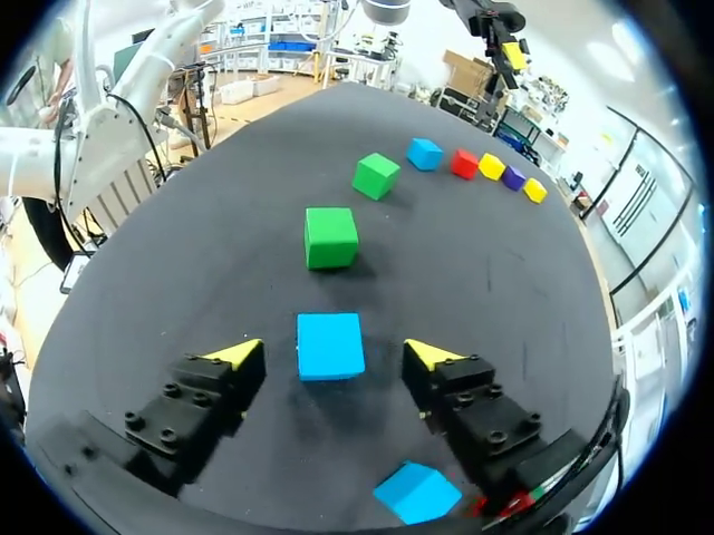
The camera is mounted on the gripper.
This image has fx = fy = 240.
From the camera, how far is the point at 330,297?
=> 5.9in
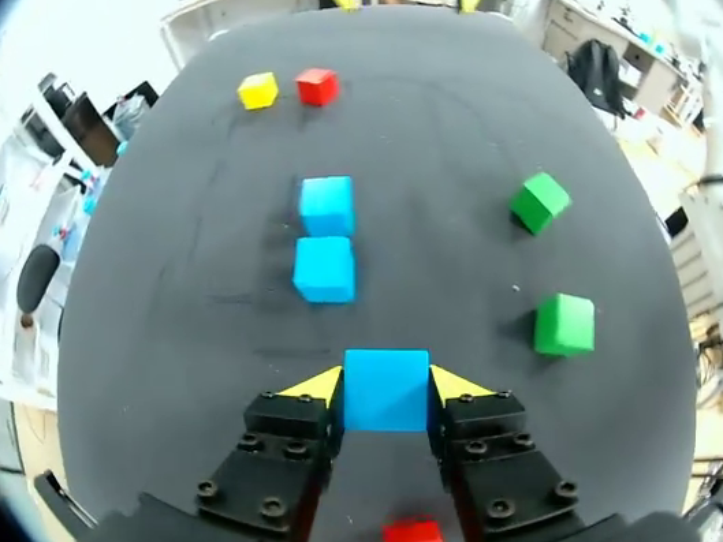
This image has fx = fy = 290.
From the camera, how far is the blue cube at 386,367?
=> 4.0in
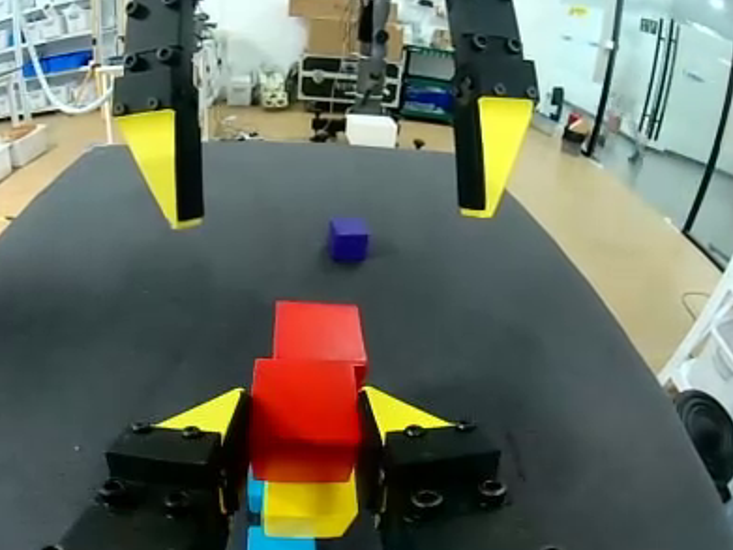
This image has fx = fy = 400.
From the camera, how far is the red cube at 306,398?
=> 4.1in
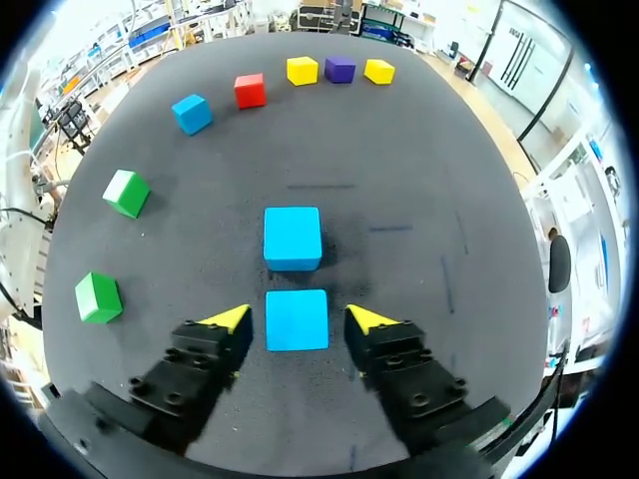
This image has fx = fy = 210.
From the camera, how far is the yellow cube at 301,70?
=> 7.9in
